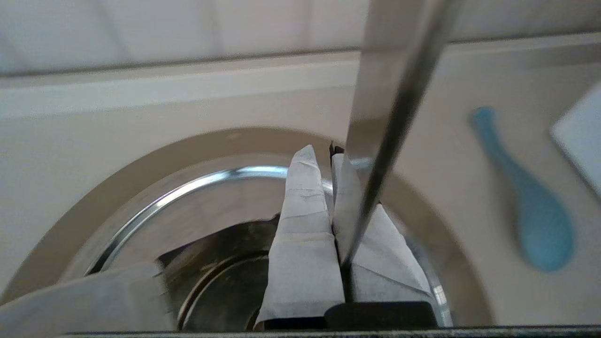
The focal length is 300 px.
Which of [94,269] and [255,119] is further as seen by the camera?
[255,119]

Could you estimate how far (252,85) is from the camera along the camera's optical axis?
0.275m

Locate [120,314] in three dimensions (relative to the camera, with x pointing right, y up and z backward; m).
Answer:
(-0.105, -0.083, -0.172)

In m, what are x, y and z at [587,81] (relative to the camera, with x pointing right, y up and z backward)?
(0.306, 0.094, -0.321)

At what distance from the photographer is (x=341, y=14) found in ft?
0.841

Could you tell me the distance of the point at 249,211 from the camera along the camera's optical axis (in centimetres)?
22.0

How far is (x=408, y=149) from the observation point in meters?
0.267

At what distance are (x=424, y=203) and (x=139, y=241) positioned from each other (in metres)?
0.214

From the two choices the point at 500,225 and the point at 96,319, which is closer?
the point at 96,319

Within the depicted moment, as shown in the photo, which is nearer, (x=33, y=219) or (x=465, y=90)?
(x=33, y=219)

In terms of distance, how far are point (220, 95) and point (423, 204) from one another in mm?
199

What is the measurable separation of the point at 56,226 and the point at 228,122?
0.481ft

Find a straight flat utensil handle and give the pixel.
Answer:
(390, 71)

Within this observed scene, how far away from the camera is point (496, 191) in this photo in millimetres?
252

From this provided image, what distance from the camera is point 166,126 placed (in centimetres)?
25.9

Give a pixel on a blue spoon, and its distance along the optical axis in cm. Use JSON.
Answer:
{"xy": [539, 226], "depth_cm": 23.1}

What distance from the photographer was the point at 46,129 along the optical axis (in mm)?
250

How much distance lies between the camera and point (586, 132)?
0.244 meters

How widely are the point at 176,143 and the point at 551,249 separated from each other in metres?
0.303
